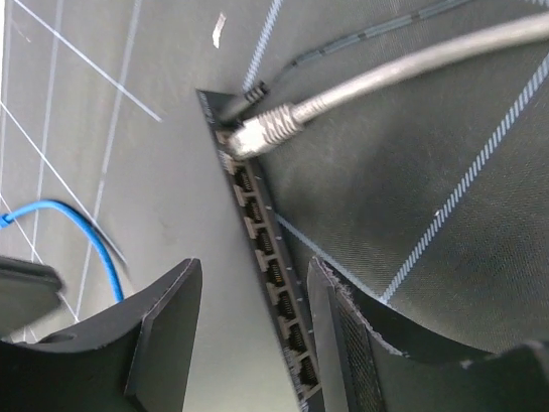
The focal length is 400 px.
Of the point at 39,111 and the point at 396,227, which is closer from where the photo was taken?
the point at 396,227

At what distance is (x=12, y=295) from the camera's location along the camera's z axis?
0.139 metres

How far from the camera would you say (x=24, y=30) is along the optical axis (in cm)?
33.6

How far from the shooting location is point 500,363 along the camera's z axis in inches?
1.51

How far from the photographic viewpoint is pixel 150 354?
0.079 meters

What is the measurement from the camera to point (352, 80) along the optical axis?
0.148m

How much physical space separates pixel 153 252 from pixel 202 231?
4.4cm

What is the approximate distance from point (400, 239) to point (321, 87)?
0.066m

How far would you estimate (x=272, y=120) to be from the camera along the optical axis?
0.154 m

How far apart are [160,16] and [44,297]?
6.16 inches

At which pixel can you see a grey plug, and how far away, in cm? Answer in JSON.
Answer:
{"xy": [265, 131], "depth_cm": 15.6}

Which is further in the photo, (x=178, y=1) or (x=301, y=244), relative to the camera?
(x=178, y=1)

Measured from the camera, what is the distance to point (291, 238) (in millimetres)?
174

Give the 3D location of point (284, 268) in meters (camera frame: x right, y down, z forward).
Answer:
(0.004, 0.027, 0.167)

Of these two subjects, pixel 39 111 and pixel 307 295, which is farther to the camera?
pixel 39 111

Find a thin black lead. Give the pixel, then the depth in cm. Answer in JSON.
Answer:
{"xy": [361, 33], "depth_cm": 14.4}

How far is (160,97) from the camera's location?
22.4 cm

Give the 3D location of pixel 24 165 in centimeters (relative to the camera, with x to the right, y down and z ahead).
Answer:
(-24.6, -4.0, 37.8)

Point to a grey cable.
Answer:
[421,63]
